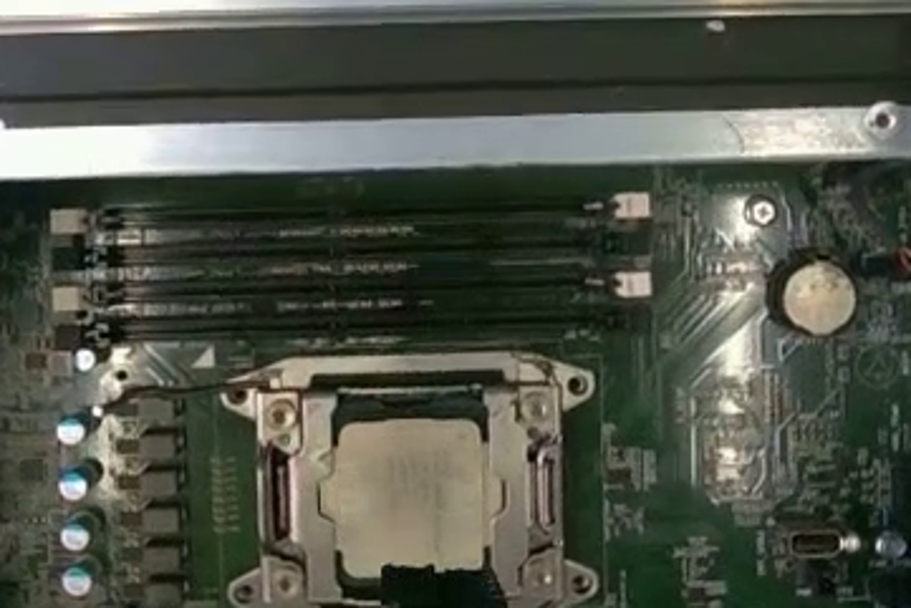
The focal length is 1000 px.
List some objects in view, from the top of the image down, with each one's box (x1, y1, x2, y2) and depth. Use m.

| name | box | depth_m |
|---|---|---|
| black RAM slot | [96, 197, 613, 230] | 0.279 |
| black RAM slot | [96, 219, 611, 245] | 0.280 |
| black RAM slot | [91, 237, 631, 270] | 0.280 |
| black RAM slot | [88, 272, 608, 310] | 0.280 |
| black RAM slot | [98, 288, 611, 323] | 0.280 |

